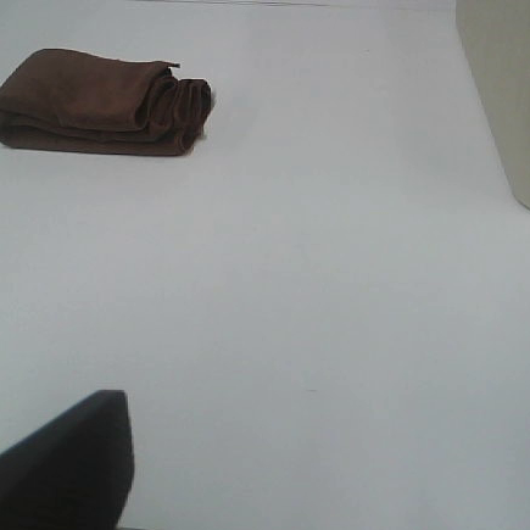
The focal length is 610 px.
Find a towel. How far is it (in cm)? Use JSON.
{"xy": [66, 100], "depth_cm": 51.4}
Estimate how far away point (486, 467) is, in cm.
35.9
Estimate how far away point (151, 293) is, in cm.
43.5
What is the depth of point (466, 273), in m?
0.45
